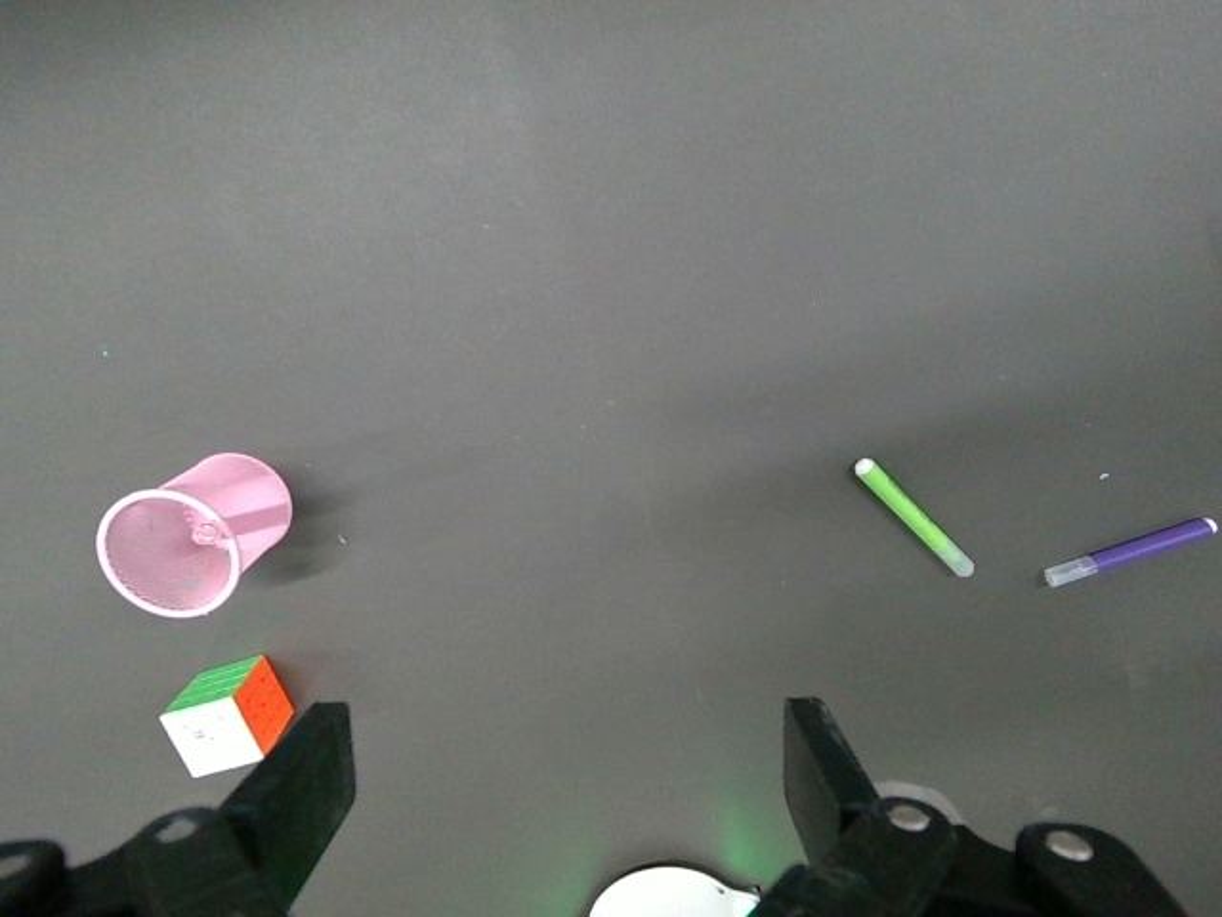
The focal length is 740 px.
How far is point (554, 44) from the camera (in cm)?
47.1
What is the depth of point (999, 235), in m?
0.511
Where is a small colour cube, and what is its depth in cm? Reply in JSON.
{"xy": [231, 715], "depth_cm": 54.5}
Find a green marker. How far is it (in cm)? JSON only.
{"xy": [867, 469], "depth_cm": 55.0}
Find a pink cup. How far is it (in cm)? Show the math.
Position in the image: (167, 543)
Endpoints: (172, 481), (227, 596)
Apparent size = √((227 - 172)² + (596 - 481)²) = 127 px
True size ≈ 8.2 cm
Distance from the camera = focal length · true size / apparent size = 740 · 8.2 / 127 = 47.8 cm
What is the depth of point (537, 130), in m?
0.486
